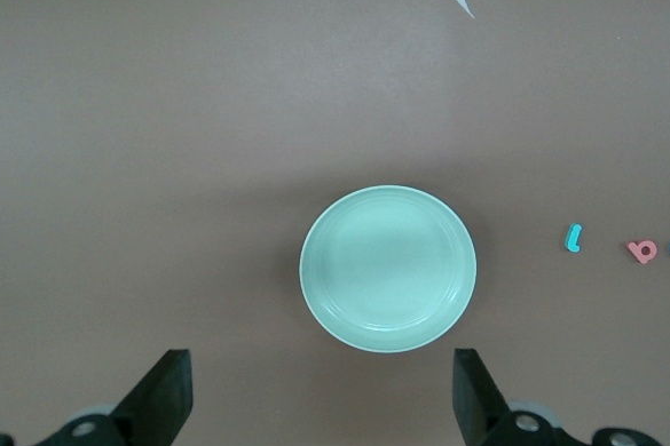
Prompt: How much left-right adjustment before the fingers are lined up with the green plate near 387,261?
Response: Something like 0.051 m right.

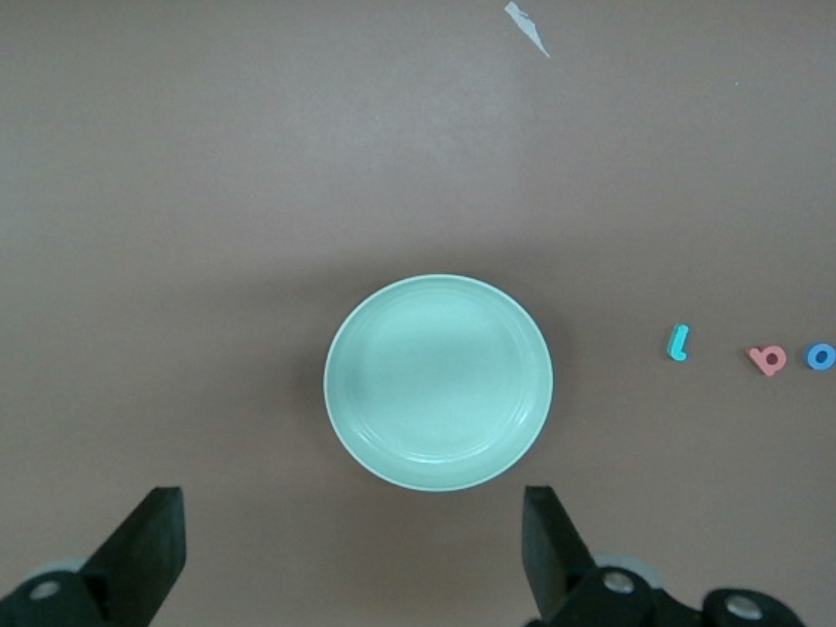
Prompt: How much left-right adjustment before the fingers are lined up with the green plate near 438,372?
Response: Something like 0.051 m right.

